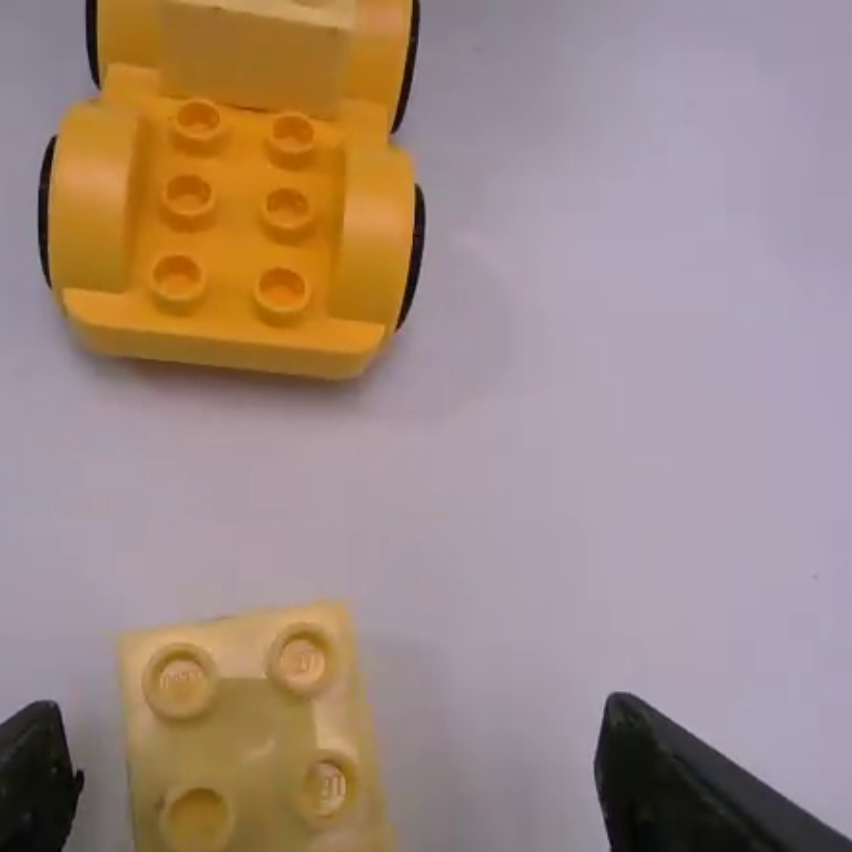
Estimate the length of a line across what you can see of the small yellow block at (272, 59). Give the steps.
Real size ≈ 3.2 cm
Edge pixels: (159, 59), (348, 59)
Apparent size = 348 − 159 = 189 px
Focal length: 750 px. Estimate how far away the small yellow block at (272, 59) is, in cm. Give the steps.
Distance = focal length × real size ÷ apparent size = 750 × 3.2 ÷ 189 = 12.7 cm
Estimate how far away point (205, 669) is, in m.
0.10
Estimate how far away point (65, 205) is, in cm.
11.0
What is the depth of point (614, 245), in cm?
16.2
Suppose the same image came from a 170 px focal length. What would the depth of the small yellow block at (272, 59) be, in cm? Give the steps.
Distance = focal length × real size ÷ apparent size = 170 × 3.2 ÷ 189 = 2.9 cm
